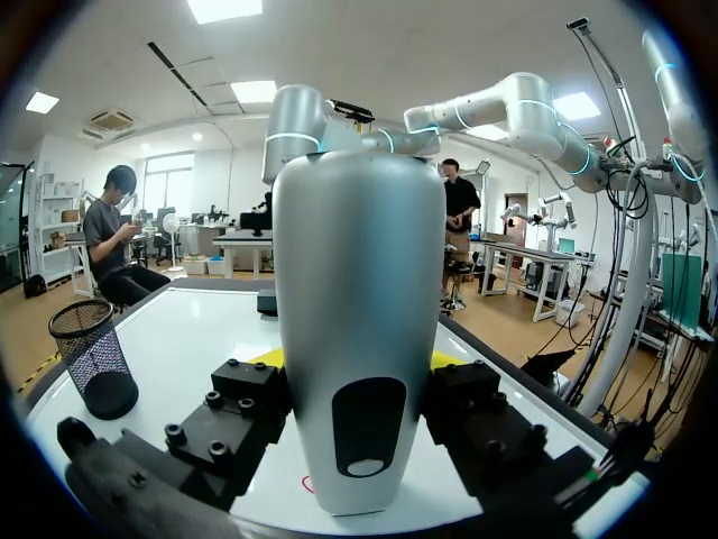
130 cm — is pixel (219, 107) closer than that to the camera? no
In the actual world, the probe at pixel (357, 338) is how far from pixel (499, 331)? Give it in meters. 2.415 m
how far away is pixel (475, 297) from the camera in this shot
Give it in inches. 119.5 in
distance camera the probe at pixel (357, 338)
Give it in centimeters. 6.7 cm
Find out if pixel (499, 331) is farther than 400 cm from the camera no
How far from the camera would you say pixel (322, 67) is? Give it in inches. 76.6 in
